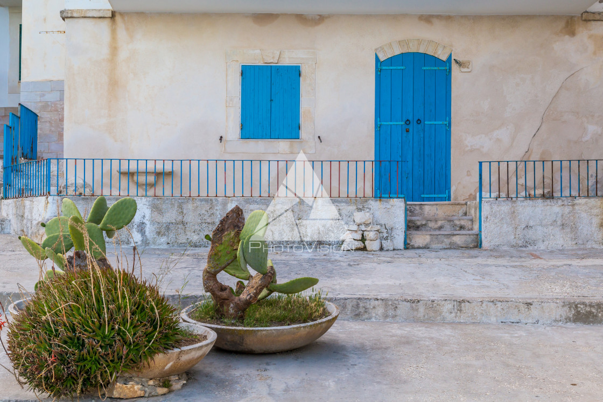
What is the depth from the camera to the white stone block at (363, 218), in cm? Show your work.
Edge pixels: (353, 218), (373, 218)
Actual size across the line of sight ~ 27.4 cm
Size in pixels = 373 - 353 = 20 px
Focal length ~ 510 px
Distance from the camera = focal length * actual size / size in pixels = 510 * 27.4 / 20 = 698.7 cm
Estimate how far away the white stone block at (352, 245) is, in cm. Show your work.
Edge pixels: (341, 247), (364, 245)
Actual size across the line of sight ~ 33.2 cm
Size in pixels = sqrt((364 - 341)**2 + (247 - 245)**2) = 23 px
Distance from the camera = focal length * actual size / size in pixels = 510 * 33.2 / 23 = 736.2 cm
